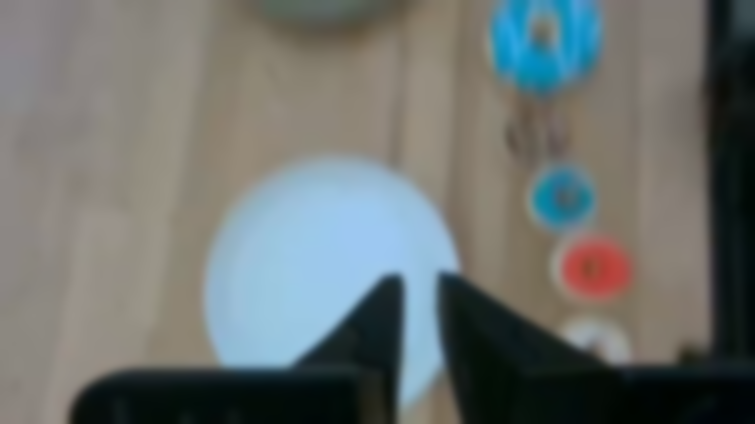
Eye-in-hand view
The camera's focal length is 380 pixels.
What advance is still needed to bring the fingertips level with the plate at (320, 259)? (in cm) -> ~16.8 cm.
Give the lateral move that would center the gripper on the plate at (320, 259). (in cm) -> 5.7 cm left.
